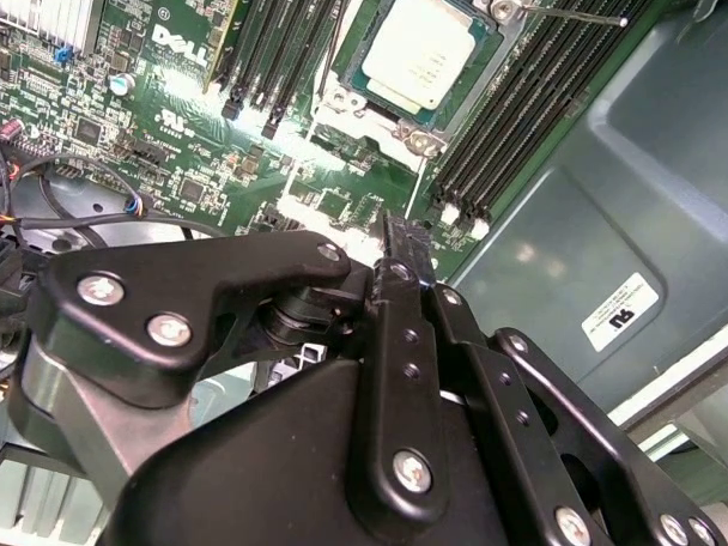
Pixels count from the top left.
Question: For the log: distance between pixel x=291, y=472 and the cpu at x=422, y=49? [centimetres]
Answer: Around 20.3 centimetres.

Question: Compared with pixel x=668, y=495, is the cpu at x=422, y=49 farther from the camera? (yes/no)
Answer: Yes

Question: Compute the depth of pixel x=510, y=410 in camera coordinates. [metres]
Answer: 0.087 metres.

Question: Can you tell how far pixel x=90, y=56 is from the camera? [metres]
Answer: 0.223 metres, roughly.

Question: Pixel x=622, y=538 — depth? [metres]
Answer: Depth: 0.084 metres.

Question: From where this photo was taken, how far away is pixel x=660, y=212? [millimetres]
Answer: The camera is 177 millimetres from pixel x=660, y=212.

